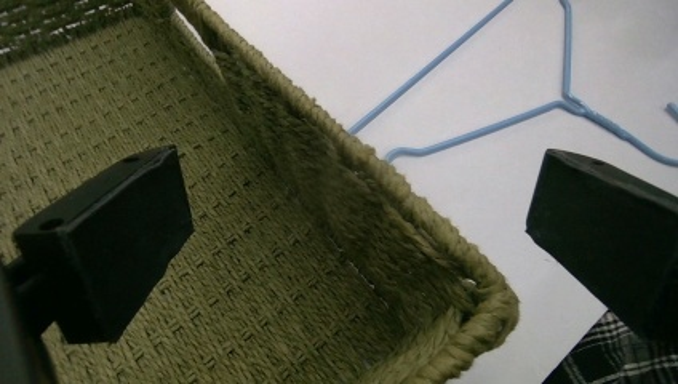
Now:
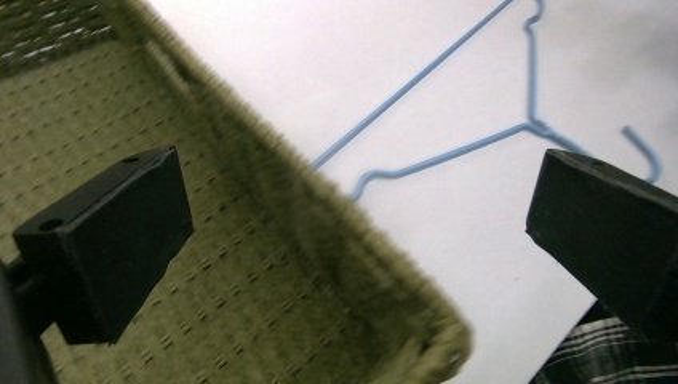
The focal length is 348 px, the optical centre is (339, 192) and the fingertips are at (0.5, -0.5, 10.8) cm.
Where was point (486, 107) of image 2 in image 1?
[518, 84]
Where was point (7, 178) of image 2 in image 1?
[36, 153]
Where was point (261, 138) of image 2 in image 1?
[295, 101]
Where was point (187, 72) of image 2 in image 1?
[218, 36]
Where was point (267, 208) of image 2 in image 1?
[293, 182]
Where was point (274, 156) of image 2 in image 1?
[307, 120]
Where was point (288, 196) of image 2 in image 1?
[317, 165]
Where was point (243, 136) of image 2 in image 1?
[274, 103]
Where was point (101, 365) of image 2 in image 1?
[131, 333]
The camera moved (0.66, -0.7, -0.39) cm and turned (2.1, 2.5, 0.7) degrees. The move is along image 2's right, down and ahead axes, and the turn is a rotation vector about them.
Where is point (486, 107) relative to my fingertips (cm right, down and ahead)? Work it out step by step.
In image 1: (518, 84)
Lens distortion: small
Corrected for the turn = (518, 84) rotated by (-2.1, -2.5, -0.7) degrees = (496, 98)
Shift in x = 496 - 486 = 10 px
Pixels from centre = 496 - 339 = 157 px
Depth = (focal length * move right - pixels from centre * move ahead) / shift = (348 * 0.66 - 157 * (-0.39)) / 10 = (229.68 - (-61.23)) / 10 = 290.91 / 10 = 29.1 cm
Right of the camera = (x - centre x) * depth / focal length = (486 - 339) * 29.1 / 348 = 12.3 cm
Down from the camera = (y - centre y) * depth / focal length = (107 - 192) * 29.1 / 348 = -7.1 cm
Offset = (right, down, depth) - fingertips = (12.3, -7.1, 29.1) - (0.5, -0.5, 10.8) = (11.8, -6.6, 18.3) cm
Is that point where the fingertips would close? no
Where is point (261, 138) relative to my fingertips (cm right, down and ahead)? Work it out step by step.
In image 1: (295, 101)
Lens distortion: small
Corrected for the turn = (295, 101) rotated by (-2.1, -2.5, -0.7) degrees = (279, 115)
Shift in y = 115 - 138 = -23 px
Pixels from centre = 115 - 192 = -77 px
Depth = (focal length * move down - pixels from centre * move ahead) / shift = (348 * (-0.7) - (-77) * (-0.39)) / (-23) = (-243.6 - 30.03) / (-23) = -273.63 / (-23) = 11.9 cm
Right of the camera = (x - centre x) * depth / focal length = (261 - 339) * 11.9 / 348 = -2.7 cm
Down from the camera = (y - centre y) * depth / focal length = (138 - 192) * 11.9 / 348 = -1.8 cm
Offset = (right, down, depth) - fingertips = (-2.7, -1.8, 11.9) - (0.5, -0.5, 10.8) = (-3.2, -1.3, 1.1) cm
Is that point where the fingertips would close? maybe
